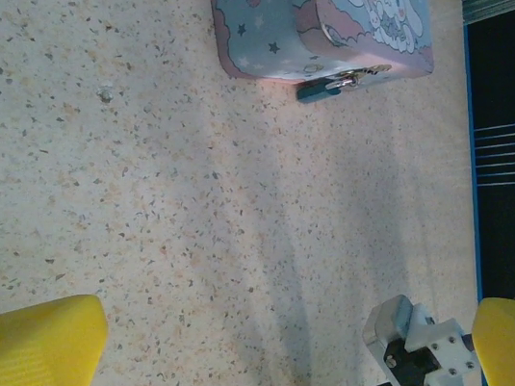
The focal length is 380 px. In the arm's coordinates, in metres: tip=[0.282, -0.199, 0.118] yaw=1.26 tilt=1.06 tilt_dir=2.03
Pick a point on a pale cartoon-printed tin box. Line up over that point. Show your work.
Pale cartoon-printed tin box: at (328, 20)
Where the gripper would land: (91, 285)
Gap right in the image ≈ 0.068 m
Gap up in the image ≈ 0.126 m
Image right, in the arm's axes = (cos(yaw), sin(yaw)) = (cos(1.26), sin(1.26)) = (0.306, 0.952)
Image up, in the arm's axes = (-sin(yaw), cos(yaw)) = (-0.952, 0.306)
Move = gap right × image right + gap up × image up = 0.068 × (0.306, 0.952) + 0.126 × (-0.952, 0.306) = (-0.099, 0.103) m
Target = tip + move = (0.282, -0.199) + (-0.099, 0.103) = (0.183, -0.096) m
Distance to move = √((-0.099)² + 0.103²) = 0.143 m
Already lined up (within 0.02 m)? 0.143 ≥ 0.02, so no
